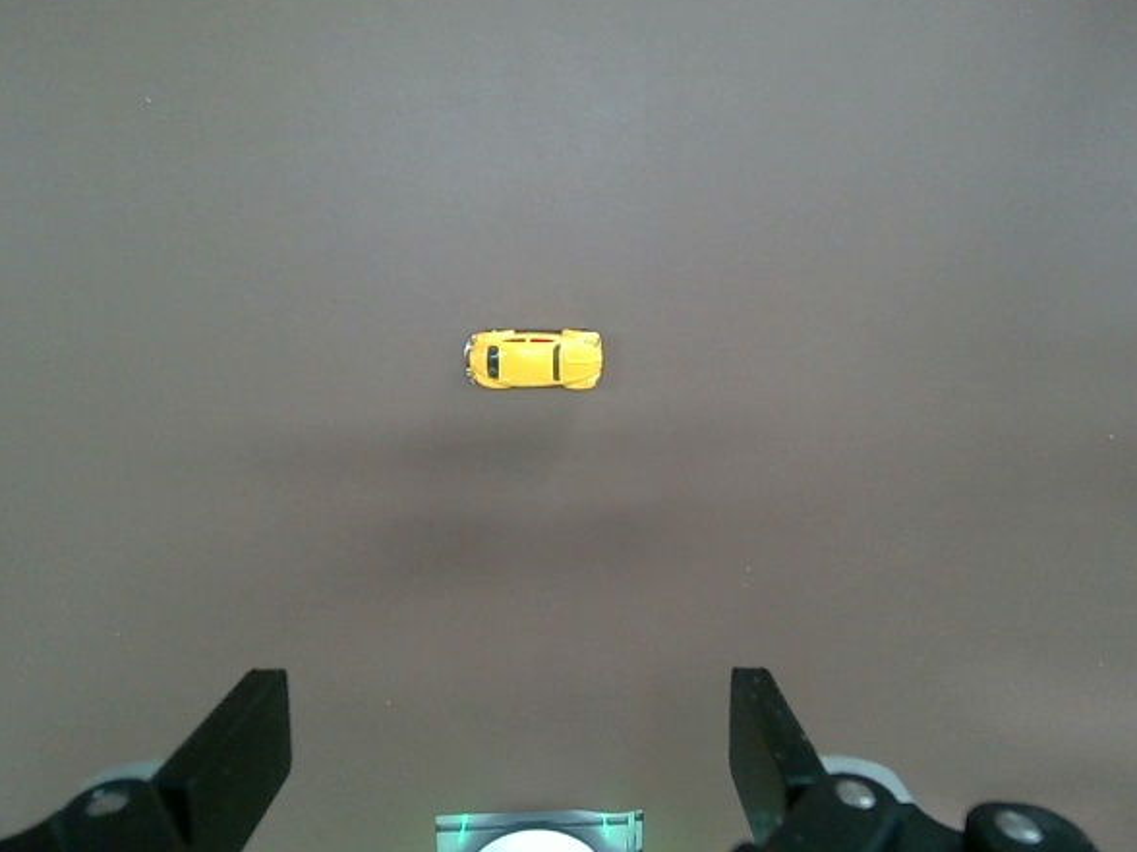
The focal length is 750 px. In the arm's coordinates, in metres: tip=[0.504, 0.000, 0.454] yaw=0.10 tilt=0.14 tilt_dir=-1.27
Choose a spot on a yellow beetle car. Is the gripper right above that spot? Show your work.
Yellow beetle car: at (499, 358)
Going straight down, the gripper lands at: (528, 351)
Error right in the image ≈ -0.022 m
Error up in the image ≈ -0.004 m
Image right, in the arm's axes = (cos(yaw), sin(yaw)) = (cos(0.10), sin(0.10)) = (0.995, 0.100)
Image up, in the arm's axes = (-sin(yaw), cos(yaw)) = (-0.100, 0.995)
Move = error right * image right + error up * image up = -0.022 * (0.995, 0.100) + (-0.004) * (-0.100, 0.995) = (-0.021, -0.006) m
Goal = tip + move = (0.504, 0.000) + (-0.021, -0.006) = (0.483, -0.006) m
Length of the move = sqrt((-0.021)^2 + (-0.006)^2) = 0.022 m
Lined up (within 0.02 m)? 0.022 >= 0.02, so no
